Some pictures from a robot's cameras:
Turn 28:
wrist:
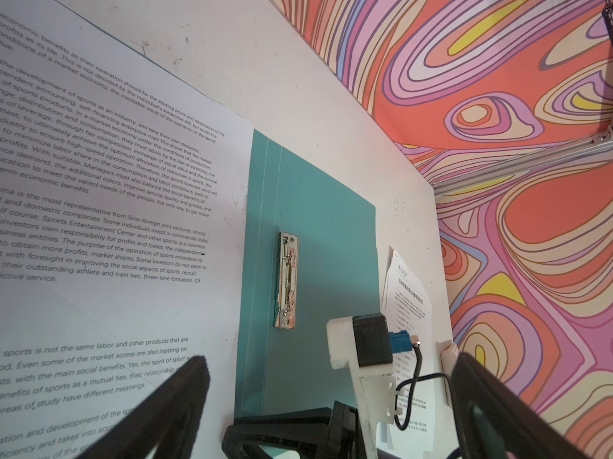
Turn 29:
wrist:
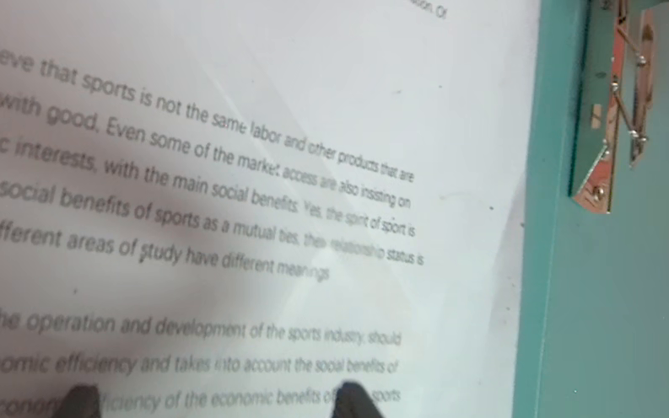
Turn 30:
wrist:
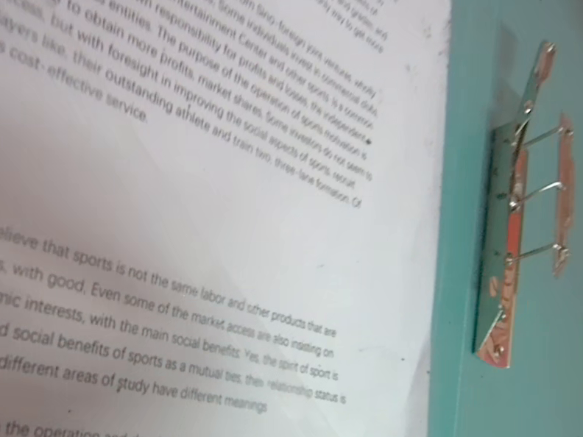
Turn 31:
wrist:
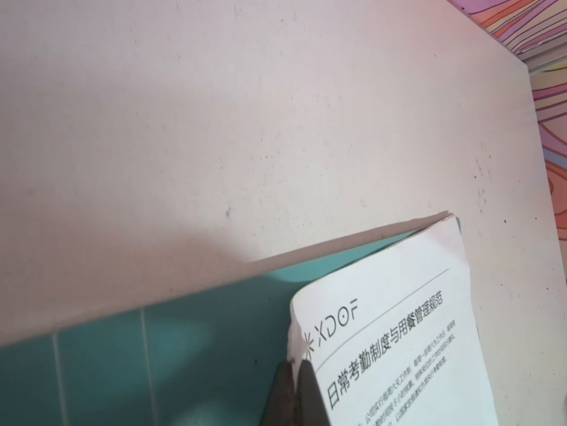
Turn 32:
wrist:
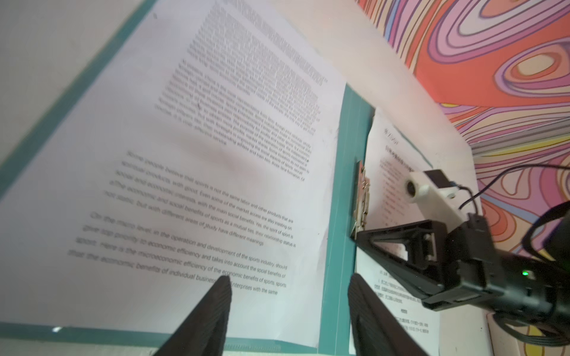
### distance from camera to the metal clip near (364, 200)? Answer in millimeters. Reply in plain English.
I'd estimate 257 mm.

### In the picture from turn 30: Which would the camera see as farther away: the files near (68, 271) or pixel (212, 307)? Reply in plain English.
Farther: pixel (212, 307)

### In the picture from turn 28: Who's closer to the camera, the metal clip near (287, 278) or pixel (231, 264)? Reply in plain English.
The closer one is pixel (231, 264).

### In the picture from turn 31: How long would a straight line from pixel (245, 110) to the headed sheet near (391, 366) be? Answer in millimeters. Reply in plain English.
That's roughly 140 mm.

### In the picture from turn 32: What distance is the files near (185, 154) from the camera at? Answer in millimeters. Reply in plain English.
It's roughly 148 mm from the lens.

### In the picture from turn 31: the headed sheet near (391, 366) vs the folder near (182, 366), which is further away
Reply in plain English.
The headed sheet is the more distant one.

